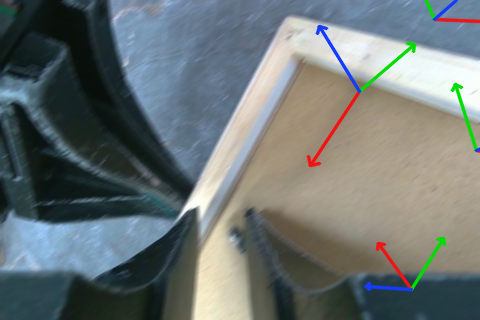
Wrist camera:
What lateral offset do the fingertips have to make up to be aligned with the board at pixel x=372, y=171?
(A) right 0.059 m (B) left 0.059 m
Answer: A
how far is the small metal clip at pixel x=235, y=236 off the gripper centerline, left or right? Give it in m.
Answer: Right 0.007 m
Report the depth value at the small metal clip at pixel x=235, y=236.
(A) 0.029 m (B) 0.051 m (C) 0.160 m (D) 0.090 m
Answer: C
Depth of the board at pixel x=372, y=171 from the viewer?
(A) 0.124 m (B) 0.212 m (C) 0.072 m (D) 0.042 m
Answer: A
